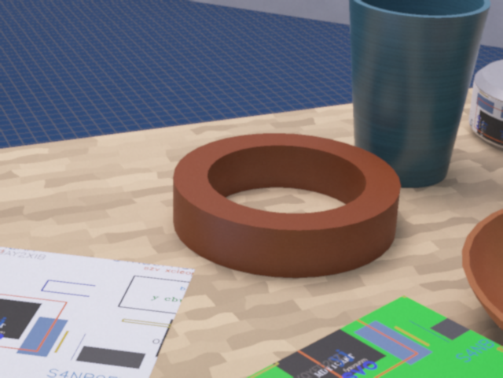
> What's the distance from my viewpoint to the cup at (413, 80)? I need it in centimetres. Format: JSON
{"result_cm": 52.8}
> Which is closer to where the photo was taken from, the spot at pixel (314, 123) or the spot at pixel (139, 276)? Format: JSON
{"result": "spot at pixel (139, 276)"}
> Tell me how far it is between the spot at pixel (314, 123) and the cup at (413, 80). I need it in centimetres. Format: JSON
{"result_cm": 11.8}
